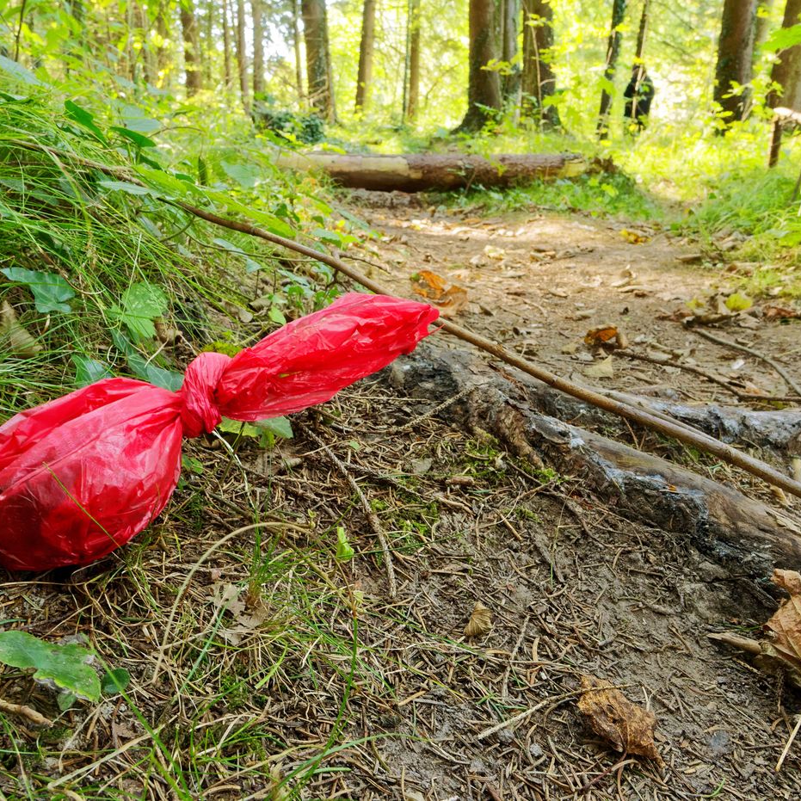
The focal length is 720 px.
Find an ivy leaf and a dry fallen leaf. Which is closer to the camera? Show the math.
Ivy leaf: pixel (49, 662), depth ≈ 23.6 cm
Dry fallen leaf: pixel (618, 718), depth ≈ 29.1 cm
Comparison: 23.6 < 29.1
Closer to the camera: ivy leaf
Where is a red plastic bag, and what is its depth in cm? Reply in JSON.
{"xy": [142, 433], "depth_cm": 29.9}
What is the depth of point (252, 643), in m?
0.28
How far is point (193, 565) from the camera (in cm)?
31.3
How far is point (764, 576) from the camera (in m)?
0.36
